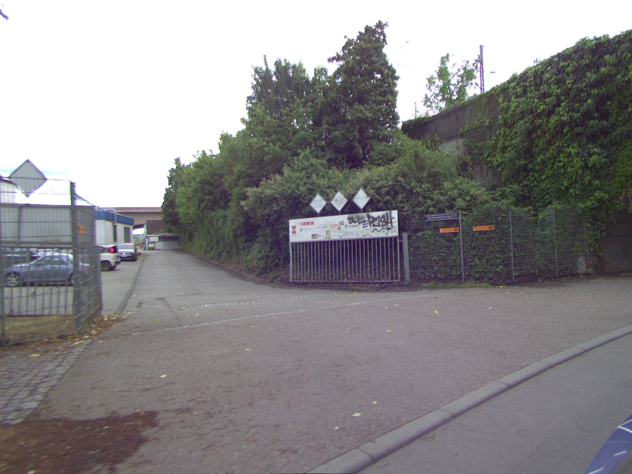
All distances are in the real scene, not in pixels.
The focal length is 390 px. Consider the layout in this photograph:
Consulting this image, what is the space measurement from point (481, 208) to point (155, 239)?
66.4m

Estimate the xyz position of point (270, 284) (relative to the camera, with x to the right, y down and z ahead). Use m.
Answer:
(-1.84, 1.83, 15.73)

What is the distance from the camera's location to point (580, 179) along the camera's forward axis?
558 inches

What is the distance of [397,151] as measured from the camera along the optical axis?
18.1m

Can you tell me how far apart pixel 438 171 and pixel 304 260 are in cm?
624

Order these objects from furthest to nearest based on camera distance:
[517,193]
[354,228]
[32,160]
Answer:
[517,193] → [354,228] → [32,160]

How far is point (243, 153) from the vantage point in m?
25.1

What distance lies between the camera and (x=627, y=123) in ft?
43.5

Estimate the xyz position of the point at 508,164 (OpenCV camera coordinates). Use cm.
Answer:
(828, -299, 1686)

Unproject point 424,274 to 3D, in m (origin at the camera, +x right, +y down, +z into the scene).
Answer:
(3.57, 1.19, 12.99)

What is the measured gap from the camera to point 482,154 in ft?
59.5

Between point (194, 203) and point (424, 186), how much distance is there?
68.1ft

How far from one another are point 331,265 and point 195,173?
16.2 meters

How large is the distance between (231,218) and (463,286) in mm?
14200

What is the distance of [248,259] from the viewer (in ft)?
64.5

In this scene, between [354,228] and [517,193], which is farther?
[517,193]

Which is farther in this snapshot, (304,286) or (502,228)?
(304,286)

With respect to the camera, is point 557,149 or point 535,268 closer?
point 535,268

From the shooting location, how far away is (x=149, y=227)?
7772cm

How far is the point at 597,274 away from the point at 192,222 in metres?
38.5

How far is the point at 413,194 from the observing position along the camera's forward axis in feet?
45.9

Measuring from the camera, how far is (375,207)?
553 inches

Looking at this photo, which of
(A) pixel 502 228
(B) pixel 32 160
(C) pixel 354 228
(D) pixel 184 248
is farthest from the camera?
(D) pixel 184 248
